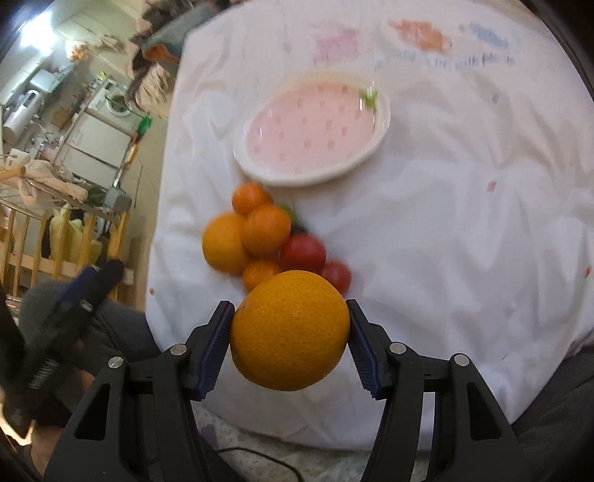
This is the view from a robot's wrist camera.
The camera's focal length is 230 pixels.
### Which one is farther, camera-wise: the point at (143, 231) or the point at (259, 223)?
point at (143, 231)

### Tell me which of the point at (387, 323) and the point at (253, 235) is more distant from the lens.
point at (253, 235)

### Along the viewing direction, how far away is the point at (387, 309) (centimeters)?
15.9

### For this image, determine the depth of the point at (359, 139). Answer in centimeters.
23.0

### What's the distance to the point at (359, 177) from the camera position (centimeters)?
21.4

### Estimate how far the point at (387, 309) lies from the point at (359, 177) in the physical scene. Answer in centimeters.
12.9

